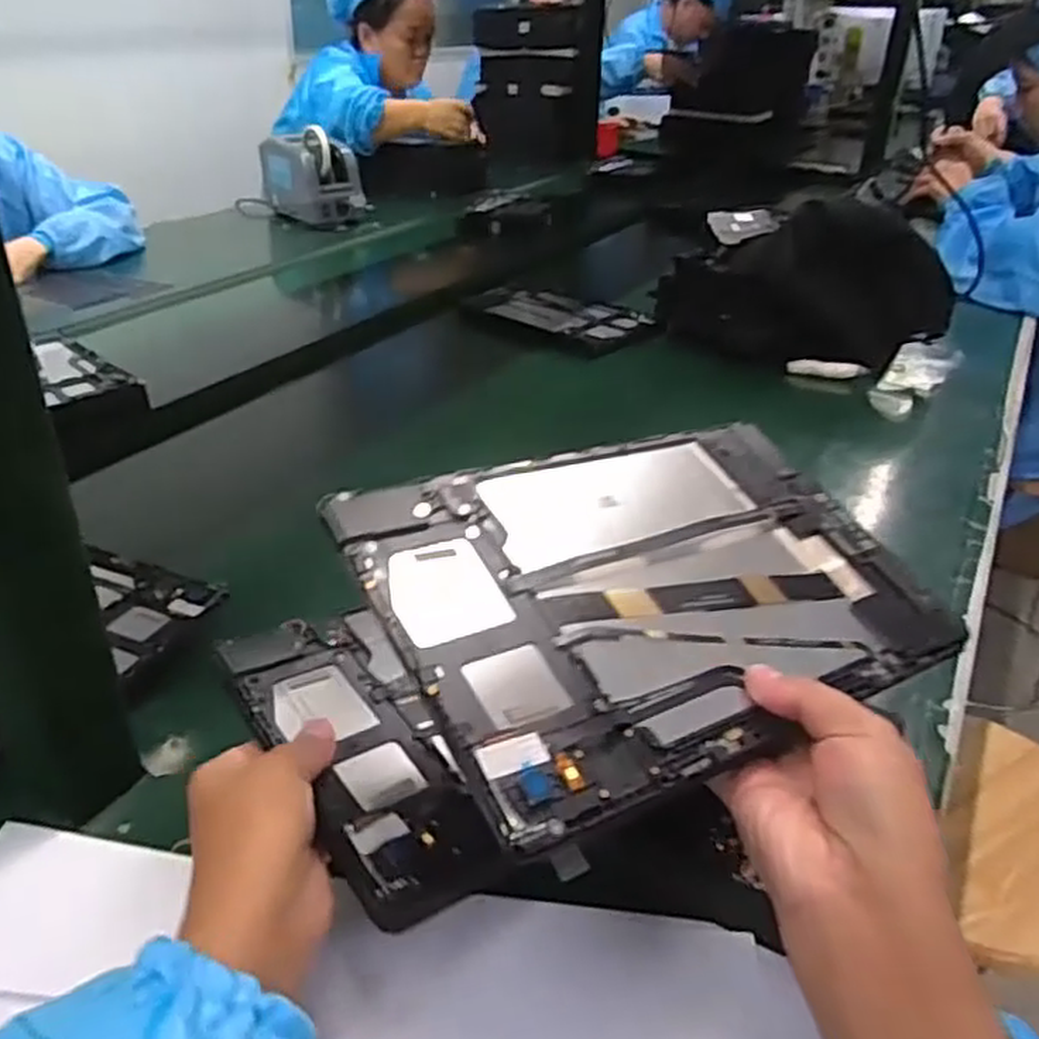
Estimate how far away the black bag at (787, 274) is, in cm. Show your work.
Edges: (661, 280), (954, 308)
Physical size ≈ 32.2 cm
Apparent size = sqrt((954 - 661)^2 + (308 - 280)^2) = 294 px
Focal length ≈ 860 px
Distance from the camera = focal length * physical size / apparent size = 860 * 32.2 / 294 = 94.2 cm
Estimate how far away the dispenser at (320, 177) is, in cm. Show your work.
Edges: (262, 179), (361, 179)
Physical size ≈ 17.7 cm
Apparent size = 361 - 262 = 99 px
Distance from the camera = focal length * physical size / apparent size = 860 * 17.7 / 99 = 153.8 cm
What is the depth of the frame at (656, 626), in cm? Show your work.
Edges: (464, 785), (893, 557)
Physical size ≈ 19.5 cm
Apparent size = sqrt((893 - 464)^2 + (785 - 557)^2) = 486 px
Distance from the camera = focal length * physical size / apparent size = 860 * 19.5 / 486 = 34.5 cm
